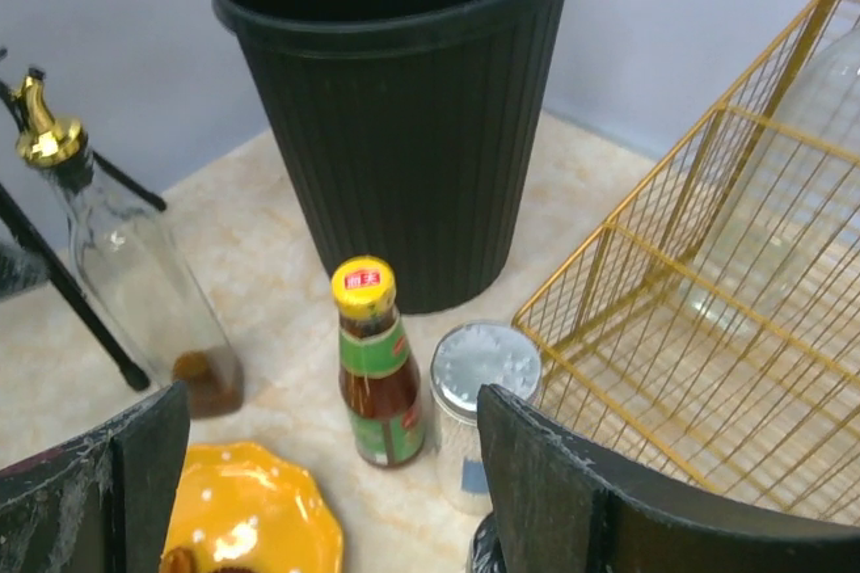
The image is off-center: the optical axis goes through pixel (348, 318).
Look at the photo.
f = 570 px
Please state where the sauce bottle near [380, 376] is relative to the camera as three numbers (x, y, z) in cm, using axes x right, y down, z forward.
(1.9, 3.4, 32.9)

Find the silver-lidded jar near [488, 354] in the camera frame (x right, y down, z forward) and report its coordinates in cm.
(7.4, 1.9, 30.1)

